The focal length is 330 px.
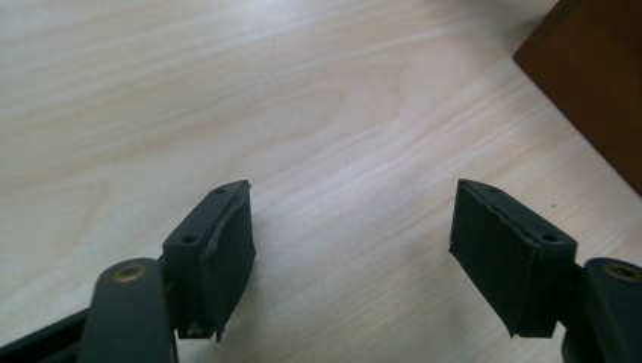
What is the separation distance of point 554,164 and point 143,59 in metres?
0.184

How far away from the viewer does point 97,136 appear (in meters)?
0.125

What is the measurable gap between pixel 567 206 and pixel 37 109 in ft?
0.700

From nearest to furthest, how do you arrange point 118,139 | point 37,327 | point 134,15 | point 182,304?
point 182,304
point 37,327
point 118,139
point 134,15

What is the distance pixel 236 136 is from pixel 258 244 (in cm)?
4.4

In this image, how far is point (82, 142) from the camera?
0.406 feet

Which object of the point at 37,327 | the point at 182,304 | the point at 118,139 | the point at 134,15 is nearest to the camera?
the point at 182,304

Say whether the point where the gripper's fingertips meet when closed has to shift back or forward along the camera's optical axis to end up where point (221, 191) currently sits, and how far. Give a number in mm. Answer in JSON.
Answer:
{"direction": "back", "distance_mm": 31}

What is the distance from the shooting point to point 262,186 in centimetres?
12.4

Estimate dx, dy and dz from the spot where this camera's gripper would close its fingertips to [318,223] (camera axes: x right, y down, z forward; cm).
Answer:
(-1.0, 0.8, 0.8)

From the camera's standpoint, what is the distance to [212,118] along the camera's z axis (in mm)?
133

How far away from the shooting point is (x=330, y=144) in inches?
5.30

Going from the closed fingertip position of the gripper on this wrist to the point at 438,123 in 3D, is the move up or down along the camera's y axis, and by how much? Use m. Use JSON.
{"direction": "up", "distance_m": 0.033}

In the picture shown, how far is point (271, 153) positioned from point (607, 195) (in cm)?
14.2

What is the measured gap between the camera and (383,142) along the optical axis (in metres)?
0.137

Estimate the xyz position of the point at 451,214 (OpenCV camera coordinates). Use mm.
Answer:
(51, 13, 129)

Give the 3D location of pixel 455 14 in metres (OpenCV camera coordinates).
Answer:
(0.070, -0.087, 0.170)

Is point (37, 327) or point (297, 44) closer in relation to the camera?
point (37, 327)

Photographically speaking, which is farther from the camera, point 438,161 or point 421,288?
point 438,161

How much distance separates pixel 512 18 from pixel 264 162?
0.155m

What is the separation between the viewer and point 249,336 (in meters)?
0.104

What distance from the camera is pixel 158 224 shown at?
115 millimetres

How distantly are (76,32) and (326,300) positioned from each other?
6.05 inches

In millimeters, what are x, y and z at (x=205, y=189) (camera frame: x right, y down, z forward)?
(-43, 3, 122)

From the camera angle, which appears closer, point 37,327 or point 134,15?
point 37,327

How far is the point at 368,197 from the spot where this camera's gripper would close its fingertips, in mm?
16

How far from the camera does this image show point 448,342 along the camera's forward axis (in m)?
0.108
